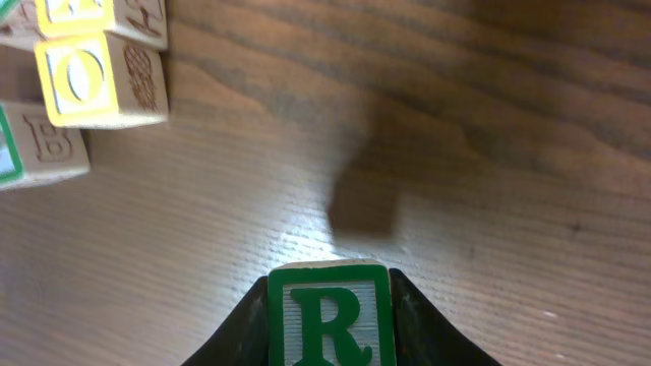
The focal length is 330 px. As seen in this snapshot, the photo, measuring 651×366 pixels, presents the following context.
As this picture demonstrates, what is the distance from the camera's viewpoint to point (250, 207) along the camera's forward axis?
14.3 cm

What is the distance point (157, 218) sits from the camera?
0.497 ft

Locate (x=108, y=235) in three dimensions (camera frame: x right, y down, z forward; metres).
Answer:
(-0.103, 0.026, 0.157)

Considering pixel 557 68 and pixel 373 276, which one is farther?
pixel 557 68

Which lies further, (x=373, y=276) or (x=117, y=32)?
(x=117, y=32)

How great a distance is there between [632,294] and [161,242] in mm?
194

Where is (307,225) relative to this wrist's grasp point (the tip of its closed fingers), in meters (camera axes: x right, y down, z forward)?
(-0.006, -0.016, 0.045)

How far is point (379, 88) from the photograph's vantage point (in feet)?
0.42

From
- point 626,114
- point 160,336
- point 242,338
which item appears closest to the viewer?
point 242,338

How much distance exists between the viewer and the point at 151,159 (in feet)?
0.49

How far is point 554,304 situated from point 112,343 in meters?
0.20

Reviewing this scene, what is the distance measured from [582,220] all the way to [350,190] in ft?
0.29

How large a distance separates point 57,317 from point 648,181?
26.7 cm

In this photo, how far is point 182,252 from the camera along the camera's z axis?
15.1 cm

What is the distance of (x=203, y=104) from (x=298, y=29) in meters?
0.05

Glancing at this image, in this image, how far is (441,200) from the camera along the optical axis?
0.426ft

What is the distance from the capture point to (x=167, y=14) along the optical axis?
0.14 metres

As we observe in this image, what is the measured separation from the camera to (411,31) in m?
0.12

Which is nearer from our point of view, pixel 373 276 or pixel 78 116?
pixel 373 276

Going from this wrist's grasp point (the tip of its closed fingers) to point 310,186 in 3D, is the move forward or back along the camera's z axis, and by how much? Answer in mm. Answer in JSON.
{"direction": "forward", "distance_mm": 43}

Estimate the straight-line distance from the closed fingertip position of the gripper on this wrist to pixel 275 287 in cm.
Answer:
1.9

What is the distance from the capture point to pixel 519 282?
0.13m

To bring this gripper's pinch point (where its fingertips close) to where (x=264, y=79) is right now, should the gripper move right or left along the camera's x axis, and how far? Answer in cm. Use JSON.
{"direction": "left", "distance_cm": 2.3}

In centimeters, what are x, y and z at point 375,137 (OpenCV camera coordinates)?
(2.1, -1.7, 13.1)

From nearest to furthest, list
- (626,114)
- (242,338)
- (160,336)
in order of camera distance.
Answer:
(242,338) < (626,114) < (160,336)

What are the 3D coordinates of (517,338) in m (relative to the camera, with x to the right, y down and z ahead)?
(0.078, 0.063, 0.131)

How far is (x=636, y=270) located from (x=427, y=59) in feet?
0.36
